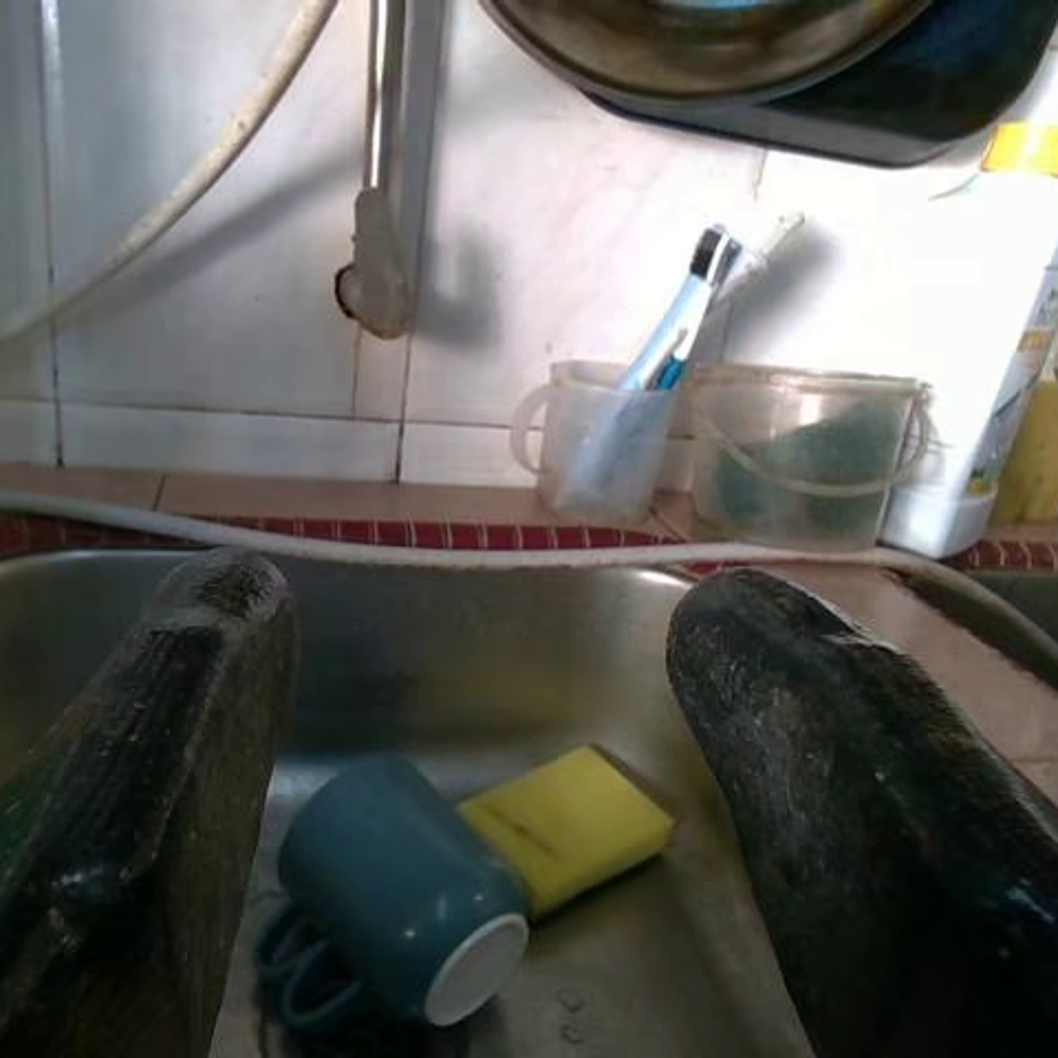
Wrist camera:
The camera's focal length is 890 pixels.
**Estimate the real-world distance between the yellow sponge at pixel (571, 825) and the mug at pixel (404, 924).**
~0.129 metres

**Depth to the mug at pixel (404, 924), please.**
~0.351 metres

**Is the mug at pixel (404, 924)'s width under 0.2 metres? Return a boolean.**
true

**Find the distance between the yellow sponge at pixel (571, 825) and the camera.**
~0.449 metres

